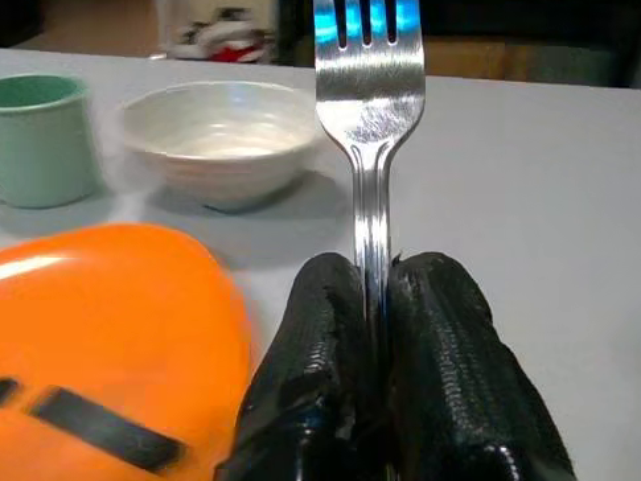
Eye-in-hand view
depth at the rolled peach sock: not in view
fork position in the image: column 365, row 77
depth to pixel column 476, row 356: 65mm
